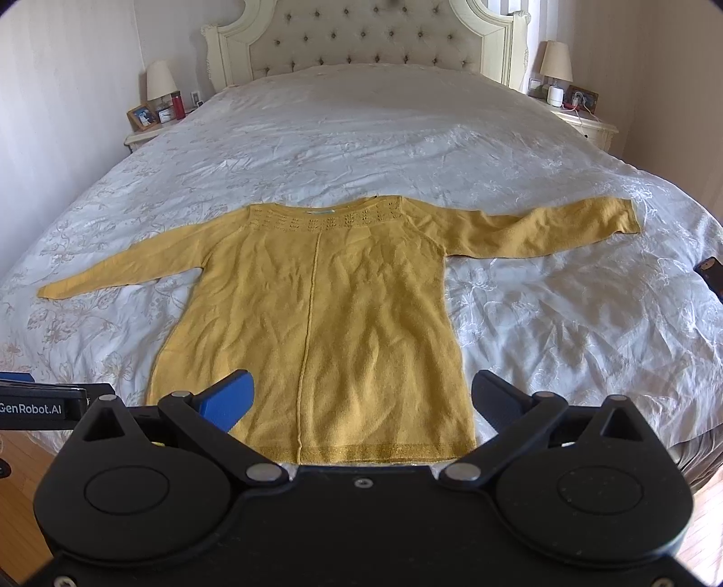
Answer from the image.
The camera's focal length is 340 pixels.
Query: What's the distance to the tufted headboard at (361, 40) from the camera position?
Result: The camera is 138.3 centimeters from the tufted headboard at (361, 40).
Query: From where this photo was taken, how far away is the surface at (283, 271)?
Result: Somewhere near 49.2 centimeters.
Query: Please verify whether the lens is less than 20 centimeters from the surface at (190, 423).
Result: Yes.
Query: Is it the case that the surface at (479, 207) lies farther from the camera than the surface at (448, 340)?
Result: Yes.
Query: For this image, determine the depth of the surface at (161, 127).
Result: The camera is 147.9 centimeters from the surface at (161, 127).
Query: The surface at (619, 196) closer than 100 centimeters to the lens?
Result: Yes.
Query: distance from camera to the surface at (237, 295)?
Result: Depth: 46.2 centimeters.
